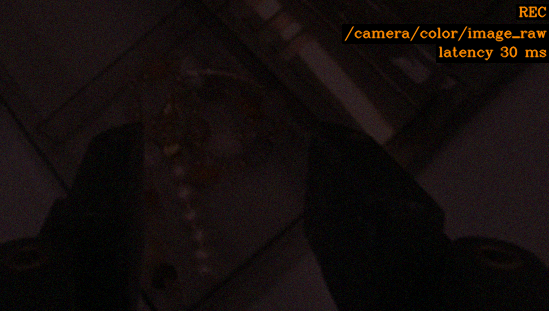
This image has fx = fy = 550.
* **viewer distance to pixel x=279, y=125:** 17.4cm
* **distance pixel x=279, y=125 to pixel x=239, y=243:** 3.9cm
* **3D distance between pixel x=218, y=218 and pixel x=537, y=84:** 10.3cm
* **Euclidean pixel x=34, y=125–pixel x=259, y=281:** 8.9cm
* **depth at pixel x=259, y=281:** 16.2cm
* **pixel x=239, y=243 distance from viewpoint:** 16.5cm
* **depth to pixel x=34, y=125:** 17.4cm
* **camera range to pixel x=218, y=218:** 16.7cm
